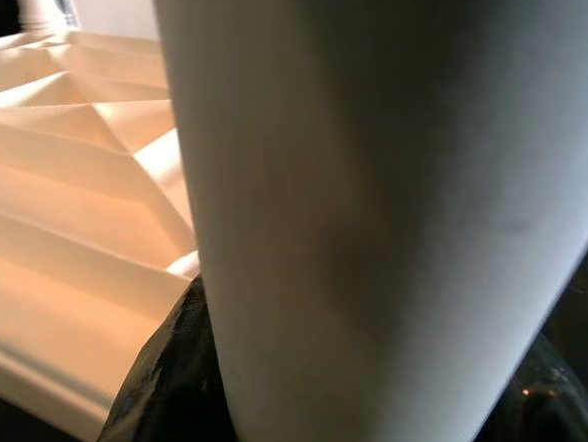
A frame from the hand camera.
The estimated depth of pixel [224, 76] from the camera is 5 cm.
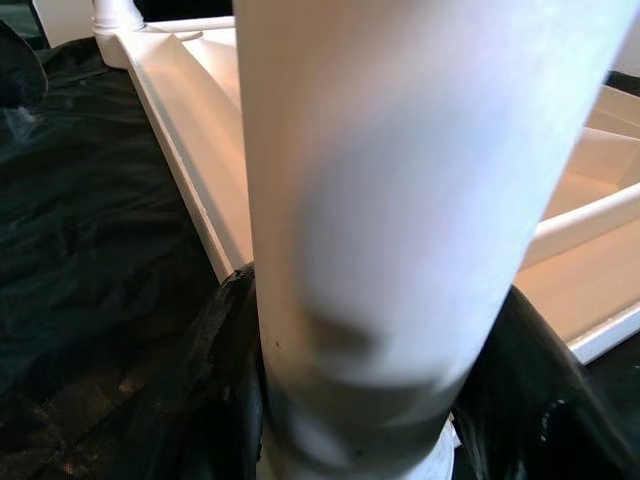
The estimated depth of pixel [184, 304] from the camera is 16 cm.
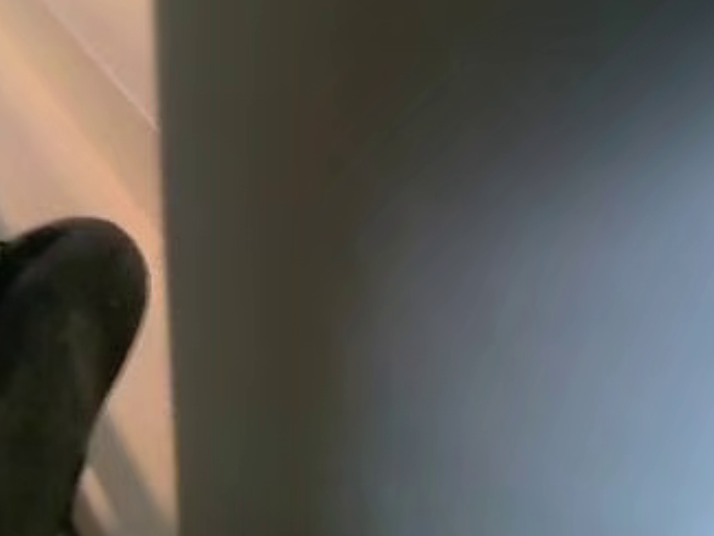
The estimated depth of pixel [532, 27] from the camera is 5 cm.
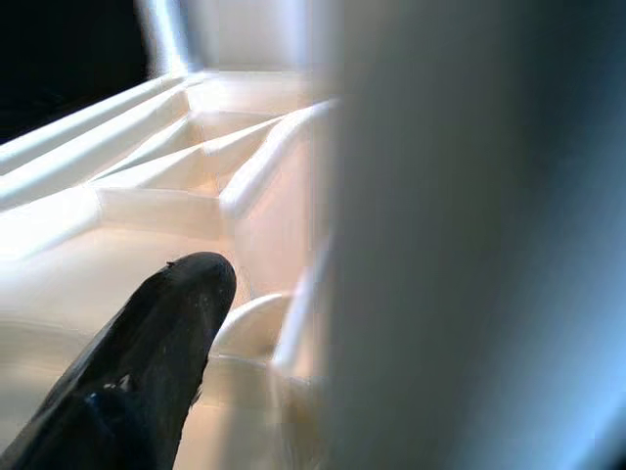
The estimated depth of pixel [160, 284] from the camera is 8 cm.
